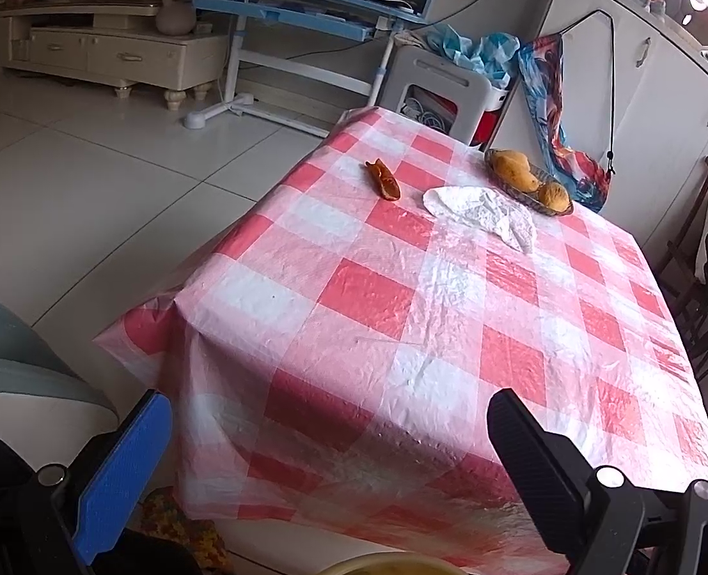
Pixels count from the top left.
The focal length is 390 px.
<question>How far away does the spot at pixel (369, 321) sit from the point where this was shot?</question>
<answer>23.6 centimeters</answer>
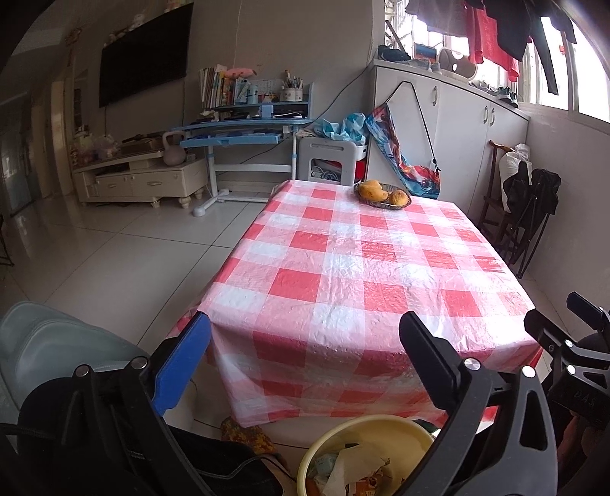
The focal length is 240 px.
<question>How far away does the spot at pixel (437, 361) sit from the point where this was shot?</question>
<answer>7.1 centimeters</answer>
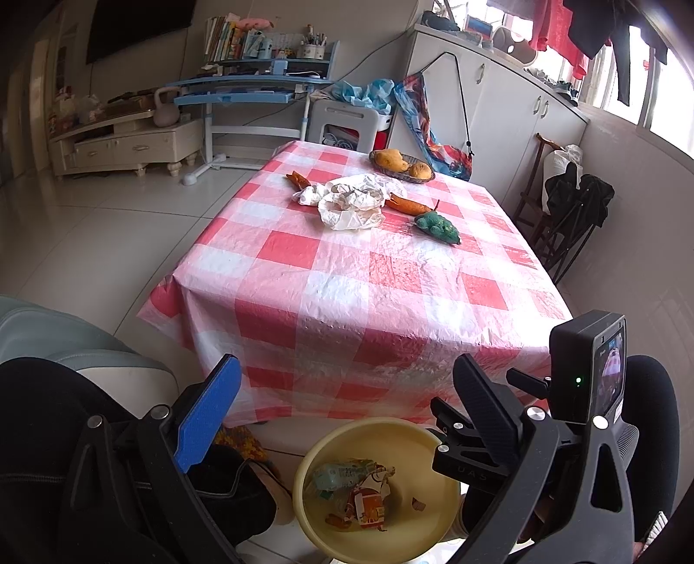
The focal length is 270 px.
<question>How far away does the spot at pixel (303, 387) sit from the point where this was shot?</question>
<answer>30.1 centimeters</answer>
